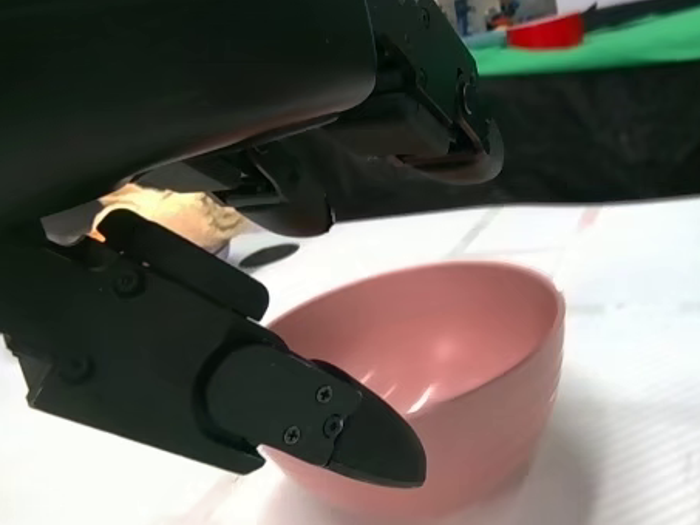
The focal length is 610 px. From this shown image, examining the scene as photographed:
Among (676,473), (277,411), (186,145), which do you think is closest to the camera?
(186,145)

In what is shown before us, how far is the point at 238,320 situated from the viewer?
0.103 m

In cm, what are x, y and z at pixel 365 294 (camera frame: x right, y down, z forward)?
(0.7, 1.3, 26.2)

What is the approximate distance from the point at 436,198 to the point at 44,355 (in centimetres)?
74.9

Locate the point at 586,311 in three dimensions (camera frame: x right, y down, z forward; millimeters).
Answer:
(122, 25, 308)

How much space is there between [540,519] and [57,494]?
0.696 feet

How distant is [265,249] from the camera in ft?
1.819

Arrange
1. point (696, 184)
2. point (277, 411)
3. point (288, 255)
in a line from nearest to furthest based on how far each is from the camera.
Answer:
point (277, 411)
point (288, 255)
point (696, 184)

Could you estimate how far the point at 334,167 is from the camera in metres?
0.876

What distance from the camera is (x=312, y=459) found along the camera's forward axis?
11.0cm

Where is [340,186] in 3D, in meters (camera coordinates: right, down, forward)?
(-0.013, -0.110, 0.878)

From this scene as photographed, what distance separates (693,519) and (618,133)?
62.1 cm

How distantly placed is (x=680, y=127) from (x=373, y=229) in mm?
402

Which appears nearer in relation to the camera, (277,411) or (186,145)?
(186,145)

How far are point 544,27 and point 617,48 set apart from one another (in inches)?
3.98

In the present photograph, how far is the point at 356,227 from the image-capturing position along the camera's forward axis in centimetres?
55.9

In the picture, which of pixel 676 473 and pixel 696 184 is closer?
pixel 676 473

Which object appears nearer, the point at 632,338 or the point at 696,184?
the point at 632,338

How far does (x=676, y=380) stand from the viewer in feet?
0.769

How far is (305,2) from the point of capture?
0.260 feet

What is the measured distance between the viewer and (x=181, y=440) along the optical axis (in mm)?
98

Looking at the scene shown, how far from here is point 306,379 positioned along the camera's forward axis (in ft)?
0.358

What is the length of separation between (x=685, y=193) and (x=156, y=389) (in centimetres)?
73.4
